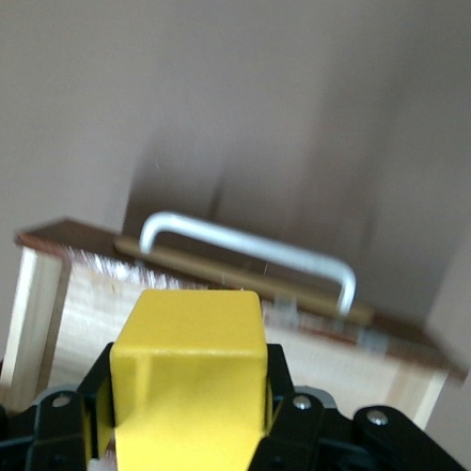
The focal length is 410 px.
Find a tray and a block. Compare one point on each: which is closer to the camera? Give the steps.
Tray: pixel (40, 311), depth ~ 34.4 cm
Block: pixel (190, 381), depth ~ 13.3 cm
Depths: 13.3 < 34.4
Closer: block
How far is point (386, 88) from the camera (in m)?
0.42
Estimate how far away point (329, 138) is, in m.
0.43
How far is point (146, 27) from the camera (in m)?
0.43
